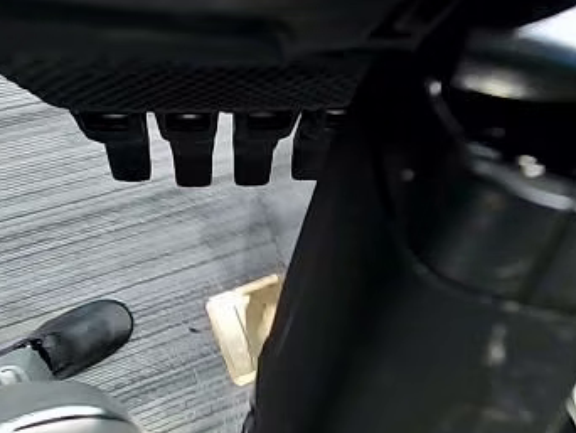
hey which is further back, the surface at (386, 406) or the surface at (181, 218)
Answer:
It would be the surface at (181, 218).
Say how far the surface at (307, 320) is from the surface at (181, 218). (Unit: millimetres)
Answer:
Looks like 595 millimetres.
Which of these is closer to the viewer: the surface at (571, 391) or the surface at (81, 363)?
Answer:
The surface at (571, 391) is closest.
